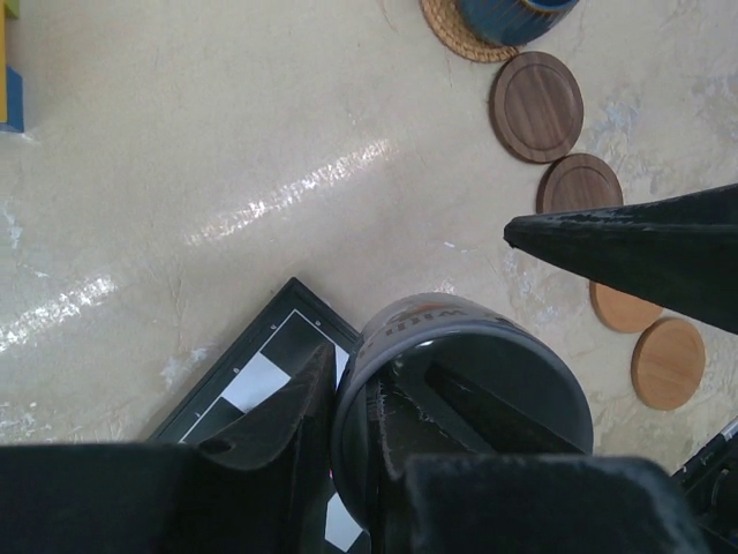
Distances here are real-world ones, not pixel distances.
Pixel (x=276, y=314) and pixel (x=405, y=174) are 0.14 metres apart.
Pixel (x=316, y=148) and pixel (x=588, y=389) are 0.32 metres apart.
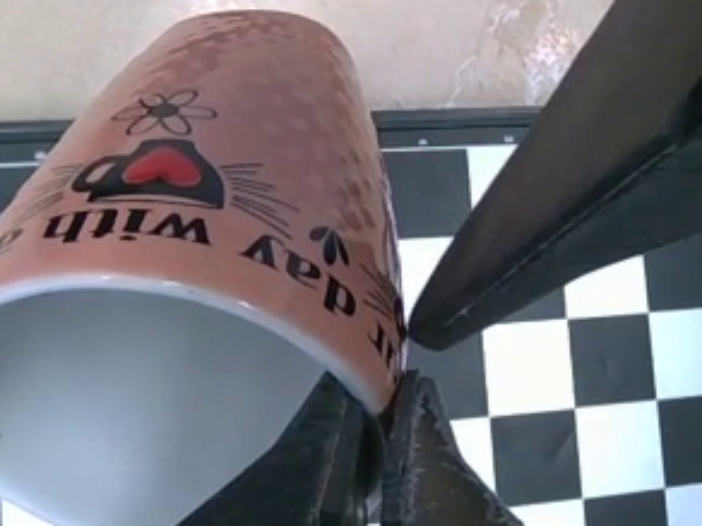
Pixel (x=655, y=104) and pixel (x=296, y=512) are 0.06 metres apart.
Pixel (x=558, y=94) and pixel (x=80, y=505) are 0.11 metres apart.
